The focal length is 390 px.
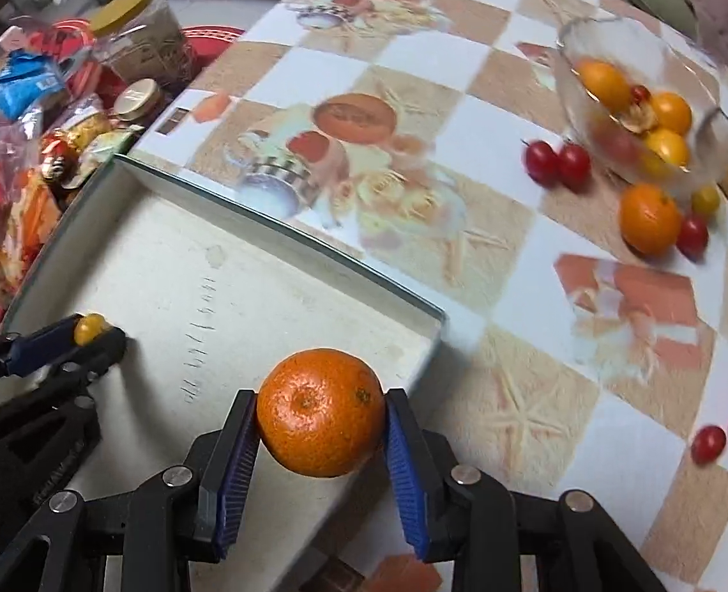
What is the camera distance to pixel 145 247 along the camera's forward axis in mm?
200

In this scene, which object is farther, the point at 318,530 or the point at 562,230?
the point at 562,230

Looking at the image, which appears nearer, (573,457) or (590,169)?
(573,457)

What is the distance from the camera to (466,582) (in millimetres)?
49

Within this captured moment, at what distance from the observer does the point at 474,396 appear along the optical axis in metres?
0.162

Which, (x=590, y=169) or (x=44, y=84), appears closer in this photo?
(x=590, y=169)

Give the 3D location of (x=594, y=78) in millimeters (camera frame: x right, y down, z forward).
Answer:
(140, -127, 177)

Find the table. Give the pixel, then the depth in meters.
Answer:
[616,327], 0.163 meters

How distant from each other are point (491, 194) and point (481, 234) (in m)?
0.025

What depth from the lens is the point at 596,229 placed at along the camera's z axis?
179mm

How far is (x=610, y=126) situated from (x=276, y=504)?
235 millimetres

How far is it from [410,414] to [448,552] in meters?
0.042

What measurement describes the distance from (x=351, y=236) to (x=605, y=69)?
7.39 inches

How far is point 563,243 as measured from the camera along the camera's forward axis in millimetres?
178

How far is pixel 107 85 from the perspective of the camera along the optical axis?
554 mm

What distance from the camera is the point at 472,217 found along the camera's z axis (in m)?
0.188

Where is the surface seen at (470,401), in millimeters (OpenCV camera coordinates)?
(47, 45, 161)

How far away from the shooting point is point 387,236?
0.189 m
